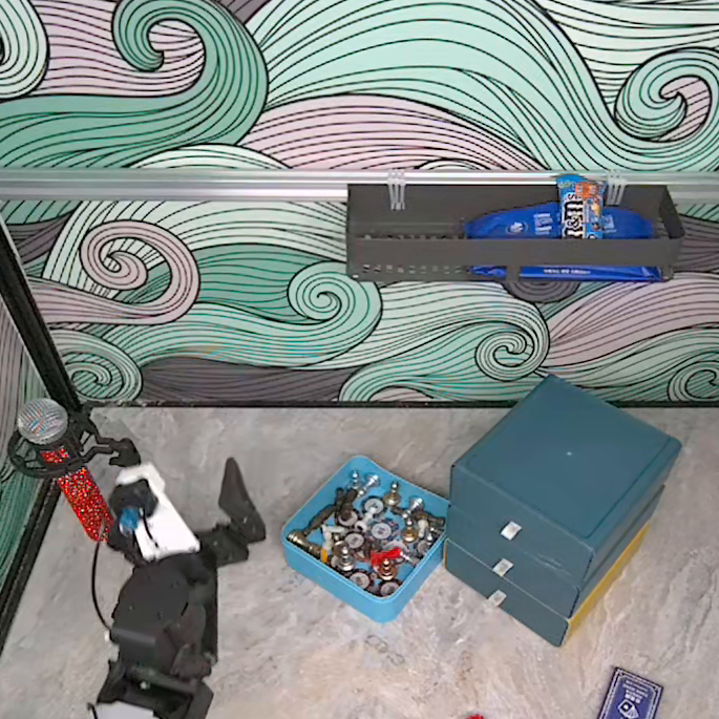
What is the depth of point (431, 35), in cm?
84.9
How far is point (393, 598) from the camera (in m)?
0.956
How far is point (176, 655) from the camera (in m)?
0.635
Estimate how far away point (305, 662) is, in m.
0.953
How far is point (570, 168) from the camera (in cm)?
97.0
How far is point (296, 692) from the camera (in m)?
0.929
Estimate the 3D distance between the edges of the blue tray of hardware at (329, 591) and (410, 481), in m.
0.211
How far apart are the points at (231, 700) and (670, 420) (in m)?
0.795
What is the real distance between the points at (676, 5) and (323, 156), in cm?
43.4
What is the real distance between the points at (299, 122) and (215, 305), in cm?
31.9
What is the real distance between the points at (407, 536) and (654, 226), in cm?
51.6
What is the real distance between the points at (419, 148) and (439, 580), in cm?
55.5
